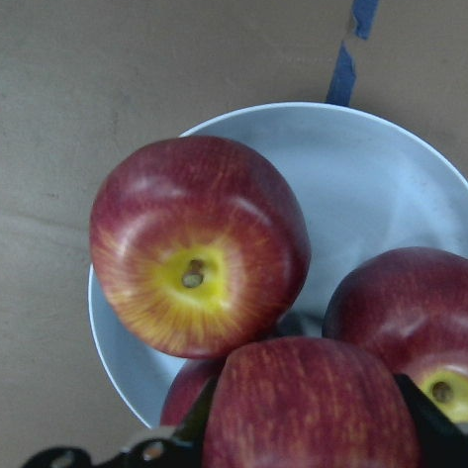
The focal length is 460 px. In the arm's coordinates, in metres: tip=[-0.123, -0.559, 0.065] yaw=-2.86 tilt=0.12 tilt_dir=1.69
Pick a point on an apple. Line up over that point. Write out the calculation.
Apple: pixel (199, 242)
Spot straight below the gripper: (301, 321)
Error right in the image ≈ -0.033 m
Error up in the image ≈ 0.058 m
Image right, in the arm's axes = (cos(yaw), sin(yaw)) = (cos(-2.86), sin(-2.86)) = (-0.961, -0.278)
Image up, in the arm's axes = (-sin(yaw), cos(yaw)) = (0.278, -0.961)
Move = error right × image right + error up × image up = -0.033 × (-0.961, -0.278) + 0.058 × (0.278, -0.961) = (0.048, -0.047) m
New position = tip + move = (-0.123, -0.559) + (0.048, -0.047) = (-0.075, -0.606) m
Distance to move = √(0.048² + (-0.047)²) = 0.067 m
Lined up already (within 0.02 m)? 0.067 ≥ 0.02, so no
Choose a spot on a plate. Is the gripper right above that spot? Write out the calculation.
Plate: pixel (375, 190)
Spot straight below the gripper: (301, 321)
Error right in the image ≈ 0.033 m
Error up in the image ≈ 0.064 m
Image right, in the arm's axes = (cos(yaw), sin(yaw)) = (cos(-2.86), sin(-2.86)) = (-0.961, -0.278)
Image up, in the arm's axes = (-sin(yaw), cos(yaw)) = (0.278, -0.961)
Move = error right × image right + error up × image up = 0.033 × (-0.961, -0.278) + 0.064 × (0.278, -0.961) = (-0.014, -0.071) m
New position = tip + move = (-0.123, -0.559) + (-0.014, -0.071) = (-0.137, -0.630) m
Distance to move = √((-0.014)² + (-0.071)²) = 0.072 m
Lined up (within 0.02 m)? 0.072 ≥ 0.02, so no
